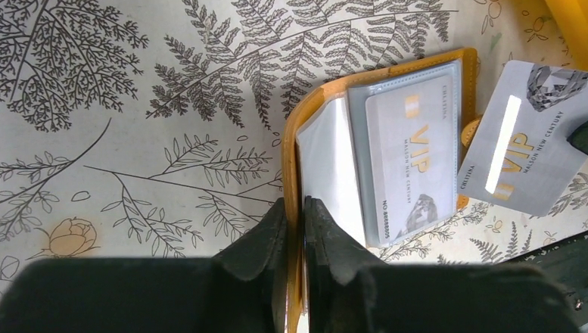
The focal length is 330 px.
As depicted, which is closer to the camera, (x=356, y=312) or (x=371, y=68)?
(x=356, y=312)

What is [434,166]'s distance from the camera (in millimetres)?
180

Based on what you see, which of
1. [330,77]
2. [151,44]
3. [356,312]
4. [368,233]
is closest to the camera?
[356,312]

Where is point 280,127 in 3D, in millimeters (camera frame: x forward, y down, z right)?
(158, -19, -6)

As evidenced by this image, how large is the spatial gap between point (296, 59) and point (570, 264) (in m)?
0.327

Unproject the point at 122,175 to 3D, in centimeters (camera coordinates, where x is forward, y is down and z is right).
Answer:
(14.0, 0.4, -7.3)

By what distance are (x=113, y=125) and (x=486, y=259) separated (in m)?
0.268

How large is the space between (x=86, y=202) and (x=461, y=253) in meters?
0.236

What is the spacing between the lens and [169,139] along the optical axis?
14.2 centimetres

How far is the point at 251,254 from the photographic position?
0.081 metres

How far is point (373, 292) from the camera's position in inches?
1.23

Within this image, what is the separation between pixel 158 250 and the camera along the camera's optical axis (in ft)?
0.510

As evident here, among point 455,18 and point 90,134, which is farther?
point 455,18

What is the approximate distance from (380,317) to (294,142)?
4.49 inches

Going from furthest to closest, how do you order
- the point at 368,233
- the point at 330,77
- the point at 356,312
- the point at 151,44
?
the point at 368,233 > the point at 330,77 > the point at 151,44 > the point at 356,312

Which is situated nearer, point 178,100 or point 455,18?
point 178,100

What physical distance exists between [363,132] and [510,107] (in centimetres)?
7.8

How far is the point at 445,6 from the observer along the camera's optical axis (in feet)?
0.549

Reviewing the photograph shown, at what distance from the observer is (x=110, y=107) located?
13.0cm

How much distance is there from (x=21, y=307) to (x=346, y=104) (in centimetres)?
14.2

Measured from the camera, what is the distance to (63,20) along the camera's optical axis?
0.384ft

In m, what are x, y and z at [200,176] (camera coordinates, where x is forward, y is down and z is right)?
(0.152, 0.005, -0.043)

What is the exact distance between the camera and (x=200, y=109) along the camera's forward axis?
0.466 feet
